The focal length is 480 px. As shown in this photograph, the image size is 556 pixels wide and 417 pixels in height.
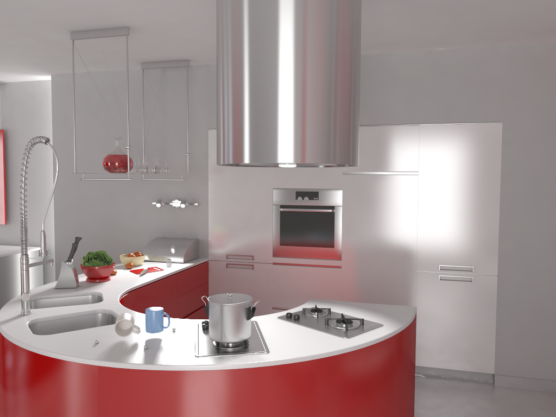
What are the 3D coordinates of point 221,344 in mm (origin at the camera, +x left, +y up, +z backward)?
(239, -572, -2026)

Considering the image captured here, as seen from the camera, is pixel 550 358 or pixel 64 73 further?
pixel 64 73

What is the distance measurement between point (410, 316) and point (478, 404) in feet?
4.76

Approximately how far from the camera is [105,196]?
181 inches

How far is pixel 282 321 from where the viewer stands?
241cm

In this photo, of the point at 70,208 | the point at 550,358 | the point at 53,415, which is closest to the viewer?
the point at 53,415

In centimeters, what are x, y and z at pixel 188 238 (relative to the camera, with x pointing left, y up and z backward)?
(81, -27, -435)

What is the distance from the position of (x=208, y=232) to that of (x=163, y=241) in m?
0.41

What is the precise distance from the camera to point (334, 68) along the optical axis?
6.29 ft

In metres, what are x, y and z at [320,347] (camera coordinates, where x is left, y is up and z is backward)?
(-0.18, -0.59, -2.03)

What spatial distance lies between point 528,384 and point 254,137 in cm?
311

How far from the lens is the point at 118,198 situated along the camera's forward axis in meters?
4.55

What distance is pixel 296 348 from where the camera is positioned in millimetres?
2015

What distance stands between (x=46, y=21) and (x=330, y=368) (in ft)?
9.11

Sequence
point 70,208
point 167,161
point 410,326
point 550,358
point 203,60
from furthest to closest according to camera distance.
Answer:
point 70,208, point 167,161, point 203,60, point 550,358, point 410,326

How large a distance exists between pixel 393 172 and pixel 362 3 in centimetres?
149

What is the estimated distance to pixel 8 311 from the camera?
8.40ft

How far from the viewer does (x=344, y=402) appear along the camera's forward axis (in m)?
2.04

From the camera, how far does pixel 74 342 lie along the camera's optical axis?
6.82ft

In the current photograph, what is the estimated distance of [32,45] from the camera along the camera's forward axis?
3.68 metres

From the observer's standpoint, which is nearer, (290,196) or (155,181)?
(290,196)

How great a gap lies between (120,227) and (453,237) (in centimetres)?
297

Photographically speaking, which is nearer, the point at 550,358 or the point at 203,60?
the point at 550,358
